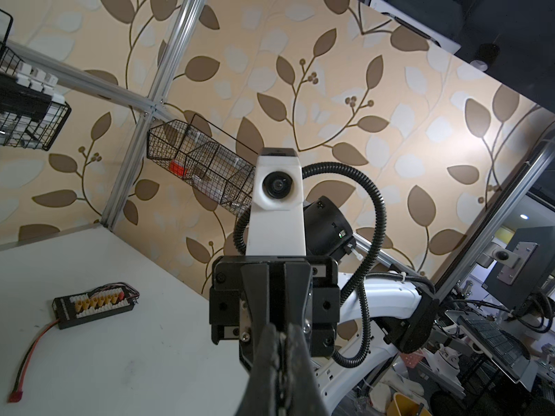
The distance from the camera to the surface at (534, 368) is 24 inches.
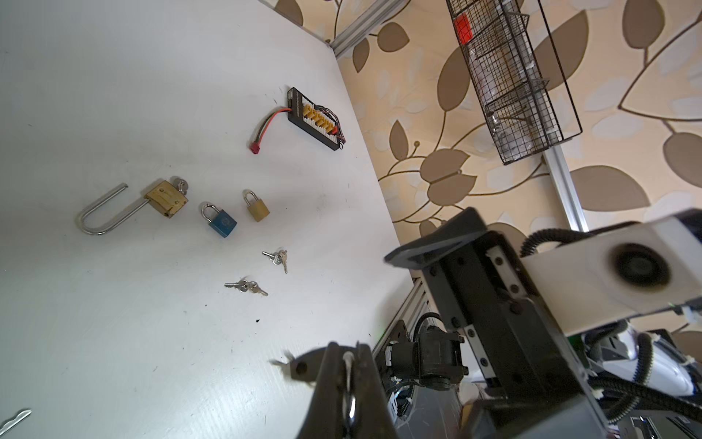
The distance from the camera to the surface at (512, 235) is 25 inches.
